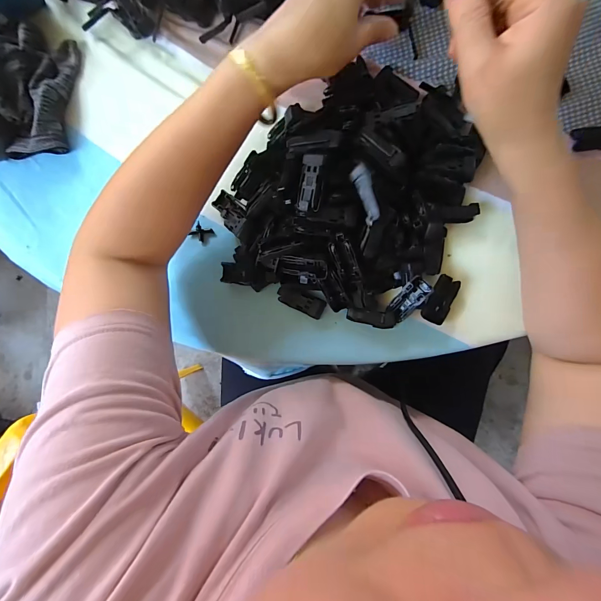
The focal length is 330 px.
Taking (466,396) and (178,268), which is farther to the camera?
(466,396)

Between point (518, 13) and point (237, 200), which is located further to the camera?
point (237, 200)

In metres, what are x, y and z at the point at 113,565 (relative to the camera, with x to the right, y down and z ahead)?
(-0.088, 0.124, 0.154)

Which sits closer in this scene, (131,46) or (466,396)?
(131,46)

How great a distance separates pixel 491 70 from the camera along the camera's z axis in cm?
19.5

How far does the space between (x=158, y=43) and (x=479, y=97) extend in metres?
0.355

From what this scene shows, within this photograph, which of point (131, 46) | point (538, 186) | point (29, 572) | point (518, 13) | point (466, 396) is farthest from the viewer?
point (466, 396)

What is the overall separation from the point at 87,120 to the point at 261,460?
0.409m

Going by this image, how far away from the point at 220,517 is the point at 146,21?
0.474 metres

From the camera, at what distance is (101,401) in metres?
0.196

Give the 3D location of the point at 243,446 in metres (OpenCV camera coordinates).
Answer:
(-0.039, 0.101, 0.228)

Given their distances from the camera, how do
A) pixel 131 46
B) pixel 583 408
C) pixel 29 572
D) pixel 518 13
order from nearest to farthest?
pixel 29 572, pixel 518 13, pixel 583 408, pixel 131 46

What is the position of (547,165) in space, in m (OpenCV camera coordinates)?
(0.161, -0.088, 0.214)

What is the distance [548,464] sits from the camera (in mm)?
234

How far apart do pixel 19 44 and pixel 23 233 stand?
7.90 inches

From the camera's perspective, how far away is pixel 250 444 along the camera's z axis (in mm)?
232

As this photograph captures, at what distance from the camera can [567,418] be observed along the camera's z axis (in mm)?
252

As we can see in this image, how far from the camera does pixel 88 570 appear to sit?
15.0 cm

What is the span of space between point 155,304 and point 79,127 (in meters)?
0.261

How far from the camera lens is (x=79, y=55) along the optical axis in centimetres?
37.6

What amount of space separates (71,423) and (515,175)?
32.3 cm

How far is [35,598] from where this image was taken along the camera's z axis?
0.142 m

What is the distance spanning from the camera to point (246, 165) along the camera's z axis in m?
0.316
